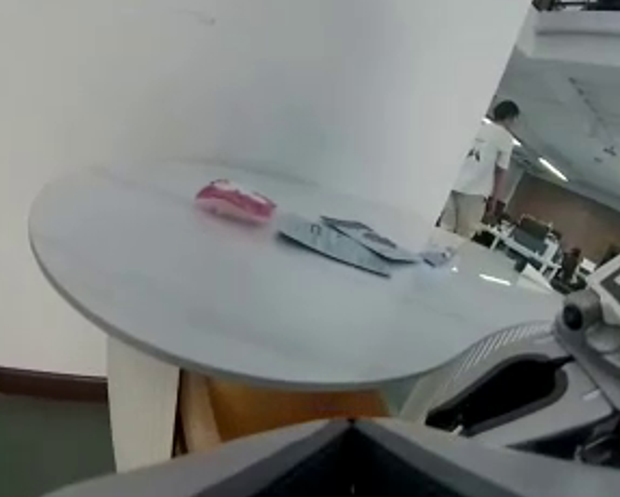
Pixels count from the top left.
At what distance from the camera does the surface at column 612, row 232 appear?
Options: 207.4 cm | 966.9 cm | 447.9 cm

447.9 cm

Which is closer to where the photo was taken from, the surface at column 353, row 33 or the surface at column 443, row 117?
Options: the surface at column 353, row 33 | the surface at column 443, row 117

the surface at column 353, row 33

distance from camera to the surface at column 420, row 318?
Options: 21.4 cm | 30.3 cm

30.3 cm

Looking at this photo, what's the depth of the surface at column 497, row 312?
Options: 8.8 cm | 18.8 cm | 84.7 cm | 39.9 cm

39.9 cm

